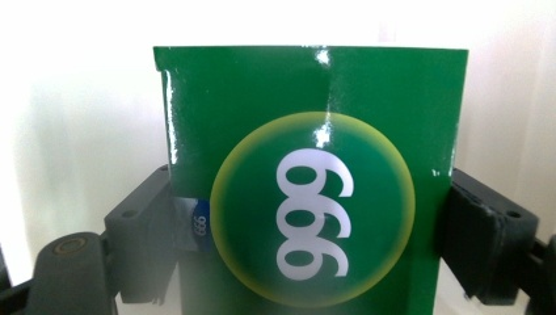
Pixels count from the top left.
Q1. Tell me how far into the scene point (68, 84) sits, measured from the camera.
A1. 20.8 centimetres

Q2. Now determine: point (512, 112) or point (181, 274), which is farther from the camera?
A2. point (512, 112)

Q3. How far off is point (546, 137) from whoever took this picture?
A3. 19.8 centimetres

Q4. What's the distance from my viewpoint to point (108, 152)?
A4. 21.9 centimetres

